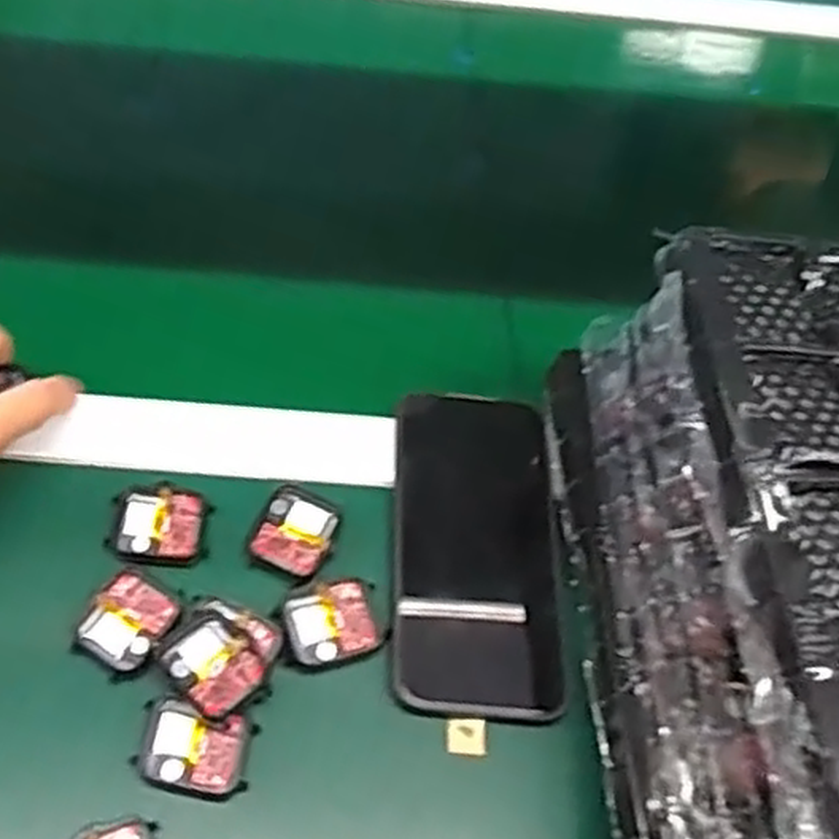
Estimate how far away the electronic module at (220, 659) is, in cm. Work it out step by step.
Edge pixels: (177, 631), (253, 699)
Real size ≈ 4.4 cm
Size in pixels = sqrt((253 - 177)^2 + (699 - 631)^2) = 102 px
Focal length ≈ 930 px
Depth = focal length * real size / size in pixels = 930 * 4.4 / 102 = 40.1 cm
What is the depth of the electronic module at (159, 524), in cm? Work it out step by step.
Edge pixels: (112, 524), (206, 524)
Real size ≈ 4.5 cm
Size in pixels = 206 - 112 = 94 px
Depth = focal length * real size / size in pixels = 930 * 4.5 / 94 = 44.5 cm
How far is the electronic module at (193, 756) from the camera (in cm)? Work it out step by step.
Edge pixels: (135, 755), (245, 781)
Real size ≈ 4.7 cm
Size in pixels = sqrt((245 - 135)^2 + (781 - 755)^2) = 113 px
Depth = focal length * real size / size in pixels = 930 * 4.7 / 113 = 38.7 cm
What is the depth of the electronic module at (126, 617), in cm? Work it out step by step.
Edge pixels: (154, 581), (98, 664)
Real size ≈ 4.5 cm
Size in pixels = sqrt((154 - 98)^2 + (664 - 581)^2) = 100 px
Depth = focal length * real size / size in pixels = 930 * 4.5 / 100 = 41.9 cm
